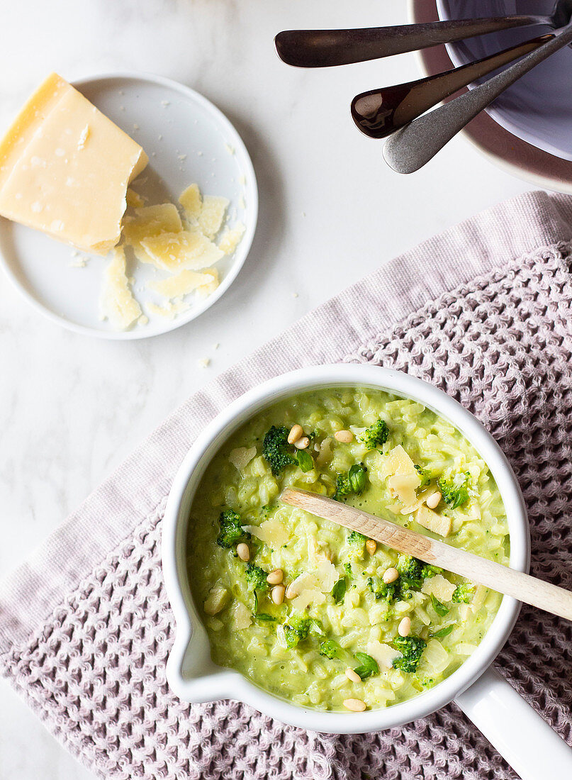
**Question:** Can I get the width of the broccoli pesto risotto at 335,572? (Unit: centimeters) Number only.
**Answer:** 15.0

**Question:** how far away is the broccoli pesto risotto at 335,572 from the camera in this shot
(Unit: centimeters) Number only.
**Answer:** 52.8

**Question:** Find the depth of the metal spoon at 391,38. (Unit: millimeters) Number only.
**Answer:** 525

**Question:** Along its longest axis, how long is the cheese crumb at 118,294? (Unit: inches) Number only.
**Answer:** 1.8

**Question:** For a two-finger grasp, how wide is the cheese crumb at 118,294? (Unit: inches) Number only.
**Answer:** 0.7

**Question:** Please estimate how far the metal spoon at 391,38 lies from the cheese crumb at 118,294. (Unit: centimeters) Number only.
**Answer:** 21.7

